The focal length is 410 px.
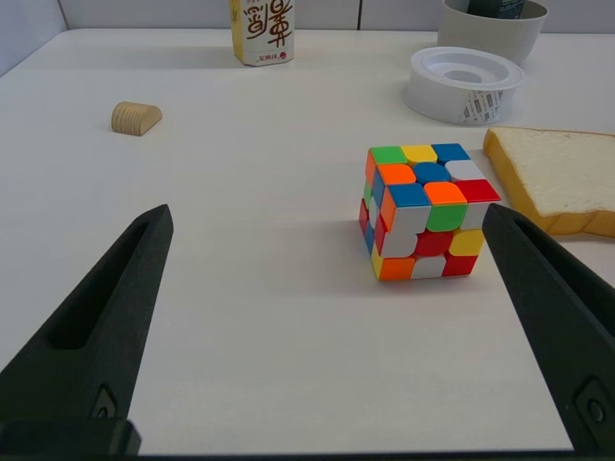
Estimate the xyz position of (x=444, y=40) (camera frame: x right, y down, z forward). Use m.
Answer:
(0.156, -0.216, 0.472)

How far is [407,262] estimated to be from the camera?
22.7 cm

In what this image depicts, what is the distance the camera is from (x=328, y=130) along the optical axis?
0.364 metres

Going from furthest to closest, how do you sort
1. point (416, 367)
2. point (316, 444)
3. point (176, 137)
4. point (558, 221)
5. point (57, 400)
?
point (176, 137), point (558, 221), point (416, 367), point (316, 444), point (57, 400)

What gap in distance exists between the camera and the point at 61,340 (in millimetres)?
74

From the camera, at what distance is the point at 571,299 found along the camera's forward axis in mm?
84

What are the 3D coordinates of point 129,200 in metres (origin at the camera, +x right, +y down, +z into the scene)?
(-0.126, -0.021, 0.286)

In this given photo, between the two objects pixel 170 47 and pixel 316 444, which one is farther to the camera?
pixel 170 47

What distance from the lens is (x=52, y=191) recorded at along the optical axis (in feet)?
0.956

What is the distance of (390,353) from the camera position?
204 millimetres

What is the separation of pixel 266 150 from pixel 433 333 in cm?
19.9

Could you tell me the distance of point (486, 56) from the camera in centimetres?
40.8

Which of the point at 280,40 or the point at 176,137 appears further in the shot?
the point at 280,40

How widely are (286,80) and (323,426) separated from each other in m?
0.364

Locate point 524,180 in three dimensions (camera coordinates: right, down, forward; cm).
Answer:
(14.5, -3.3, 27.9)

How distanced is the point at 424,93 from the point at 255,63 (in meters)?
0.200

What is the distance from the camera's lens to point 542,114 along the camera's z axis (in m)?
0.401

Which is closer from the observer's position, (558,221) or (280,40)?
(558,221)

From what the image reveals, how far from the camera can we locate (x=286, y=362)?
0.199 metres

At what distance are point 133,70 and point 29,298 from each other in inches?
13.06

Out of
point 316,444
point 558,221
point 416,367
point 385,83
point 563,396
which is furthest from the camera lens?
point 385,83

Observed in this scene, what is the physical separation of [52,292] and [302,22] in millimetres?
482

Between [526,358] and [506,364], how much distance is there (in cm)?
1.2
